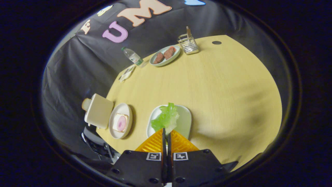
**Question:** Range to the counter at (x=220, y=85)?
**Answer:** about 23.6 centimeters

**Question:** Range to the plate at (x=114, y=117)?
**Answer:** about 41.7 centimeters

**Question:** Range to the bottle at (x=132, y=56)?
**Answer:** about 48.6 centimeters

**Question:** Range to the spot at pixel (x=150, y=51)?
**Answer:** about 71.9 centimeters

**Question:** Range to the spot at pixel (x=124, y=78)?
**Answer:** about 63.7 centimeters

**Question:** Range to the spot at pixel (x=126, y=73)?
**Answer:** about 67.6 centimeters

